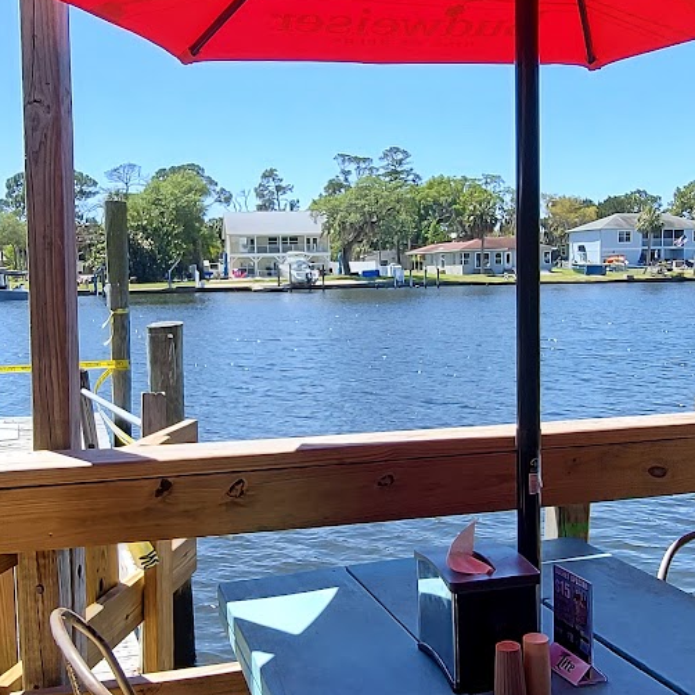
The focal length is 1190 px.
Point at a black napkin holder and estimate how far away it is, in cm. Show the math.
Pixel: (472, 612)
Endpoints: (443, 673), (508, 551)
Apparent size = √((508 - 443)² + (673 - 551)²) = 138 px
Physical size ≈ 20.2 cm
Depth = focal length · physical size / apparent size = 1190 · 20.2 / 138 = 174.2 cm
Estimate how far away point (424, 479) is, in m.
2.365
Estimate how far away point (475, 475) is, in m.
2.398
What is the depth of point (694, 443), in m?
2.478
